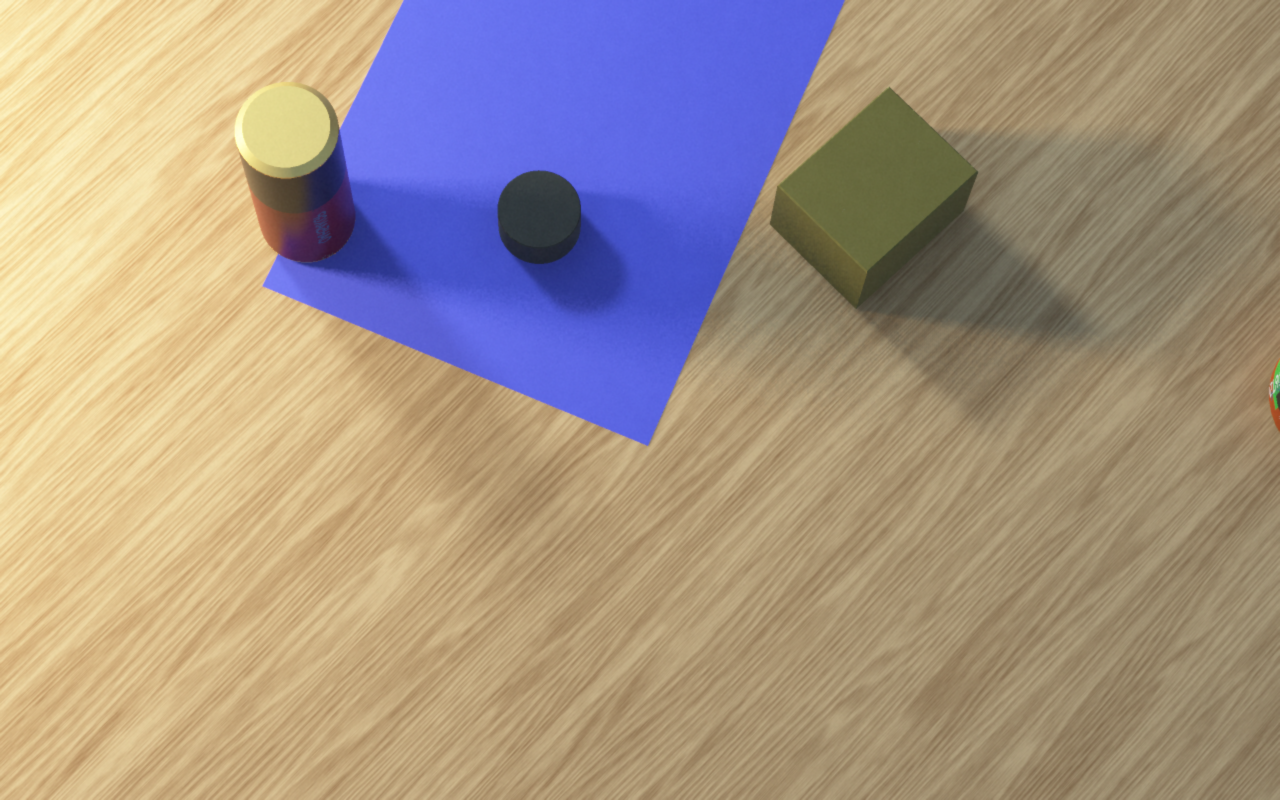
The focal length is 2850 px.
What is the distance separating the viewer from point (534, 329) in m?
1.564

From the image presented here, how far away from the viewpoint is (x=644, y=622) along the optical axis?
1.518 meters

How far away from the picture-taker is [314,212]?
1501mm

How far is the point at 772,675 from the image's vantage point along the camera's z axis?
4.958ft

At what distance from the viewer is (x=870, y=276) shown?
1.531 metres

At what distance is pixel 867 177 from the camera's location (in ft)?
5.027

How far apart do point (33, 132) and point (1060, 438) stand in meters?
0.595

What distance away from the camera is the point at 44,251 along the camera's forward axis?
5.153 feet

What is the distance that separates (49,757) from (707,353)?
16.25 inches

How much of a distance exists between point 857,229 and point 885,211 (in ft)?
0.061

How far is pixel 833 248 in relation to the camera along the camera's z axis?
1.531m

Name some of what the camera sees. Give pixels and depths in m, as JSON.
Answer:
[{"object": "can", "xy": [296, 171], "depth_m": 1.447}]

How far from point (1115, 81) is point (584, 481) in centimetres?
38.4

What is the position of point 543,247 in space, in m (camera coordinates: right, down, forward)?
(-0.053, -0.083, 1.551)

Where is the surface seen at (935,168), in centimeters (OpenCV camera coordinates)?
(15.9, -12.5, 153.5)
